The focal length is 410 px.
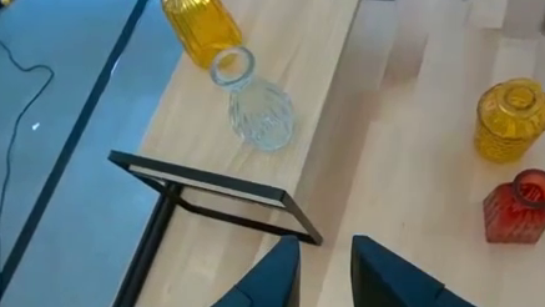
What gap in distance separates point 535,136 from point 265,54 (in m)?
0.303

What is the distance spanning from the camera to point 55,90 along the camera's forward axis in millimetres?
2100

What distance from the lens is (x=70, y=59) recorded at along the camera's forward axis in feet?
7.134

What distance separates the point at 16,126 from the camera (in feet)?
6.784

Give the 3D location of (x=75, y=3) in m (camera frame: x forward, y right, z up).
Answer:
(2.393, -1.124, 0.855)

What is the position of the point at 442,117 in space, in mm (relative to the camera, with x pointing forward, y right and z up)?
(525, 223, 46)

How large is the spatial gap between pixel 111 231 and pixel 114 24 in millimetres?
1171

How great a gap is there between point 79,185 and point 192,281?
1441 millimetres

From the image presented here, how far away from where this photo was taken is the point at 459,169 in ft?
1.607

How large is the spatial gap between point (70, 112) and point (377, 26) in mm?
1780

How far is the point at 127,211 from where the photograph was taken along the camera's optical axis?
1.627 m

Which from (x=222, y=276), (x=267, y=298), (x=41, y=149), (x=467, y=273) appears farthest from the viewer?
(x=41, y=149)

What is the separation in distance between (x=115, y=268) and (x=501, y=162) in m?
1.429

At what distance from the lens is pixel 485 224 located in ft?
1.477

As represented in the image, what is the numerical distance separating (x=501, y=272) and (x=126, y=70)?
1.923 metres

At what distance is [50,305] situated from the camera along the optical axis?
154.0cm

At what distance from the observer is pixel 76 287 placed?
1541mm

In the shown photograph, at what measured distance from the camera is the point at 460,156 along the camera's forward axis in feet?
1.628

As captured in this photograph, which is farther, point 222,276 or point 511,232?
point 222,276

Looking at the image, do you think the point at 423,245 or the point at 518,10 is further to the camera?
the point at 518,10

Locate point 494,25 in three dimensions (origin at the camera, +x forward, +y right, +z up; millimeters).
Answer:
(562, 310, 178)

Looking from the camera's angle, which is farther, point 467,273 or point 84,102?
point 84,102

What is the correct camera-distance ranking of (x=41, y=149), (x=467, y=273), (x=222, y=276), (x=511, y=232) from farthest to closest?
(x=41, y=149) > (x=222, y=276) > (x=467, y=273) > (x=511, y=232)
